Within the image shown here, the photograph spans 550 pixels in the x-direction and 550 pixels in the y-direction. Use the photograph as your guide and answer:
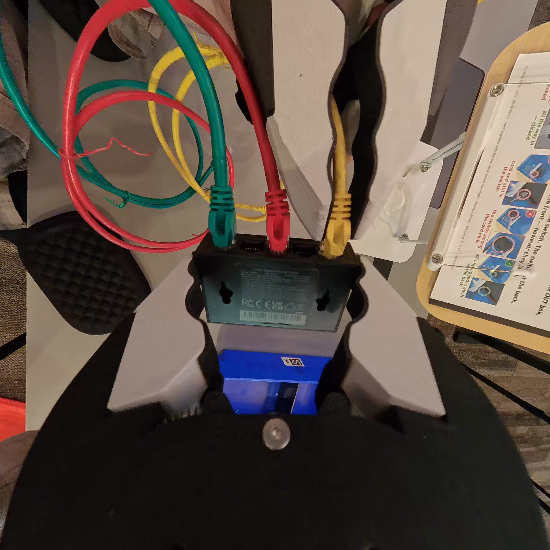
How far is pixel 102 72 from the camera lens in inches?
12.14

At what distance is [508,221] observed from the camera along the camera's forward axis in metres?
0.266

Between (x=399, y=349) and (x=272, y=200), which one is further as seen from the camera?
(x=272, y=200)

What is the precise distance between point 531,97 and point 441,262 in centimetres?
19.3

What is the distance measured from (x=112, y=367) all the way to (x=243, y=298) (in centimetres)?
7.4

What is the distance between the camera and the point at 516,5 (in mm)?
418

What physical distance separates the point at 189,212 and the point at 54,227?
0.180 meters

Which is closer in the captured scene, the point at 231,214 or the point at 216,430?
the point at 216,430

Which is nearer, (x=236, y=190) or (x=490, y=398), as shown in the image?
(x=236, y=190)

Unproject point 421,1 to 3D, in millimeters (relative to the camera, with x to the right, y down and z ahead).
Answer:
(53, -99, 84)

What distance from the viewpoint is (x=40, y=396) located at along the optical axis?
382 mm

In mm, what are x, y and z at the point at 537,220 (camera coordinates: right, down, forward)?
(289, -61, 255)

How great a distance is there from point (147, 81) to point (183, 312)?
0.396m

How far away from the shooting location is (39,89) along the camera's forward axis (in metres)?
0.298

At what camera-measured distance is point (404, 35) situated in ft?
0.282

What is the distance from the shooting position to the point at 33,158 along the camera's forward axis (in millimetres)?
312

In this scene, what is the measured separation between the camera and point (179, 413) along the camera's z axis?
0.066 m
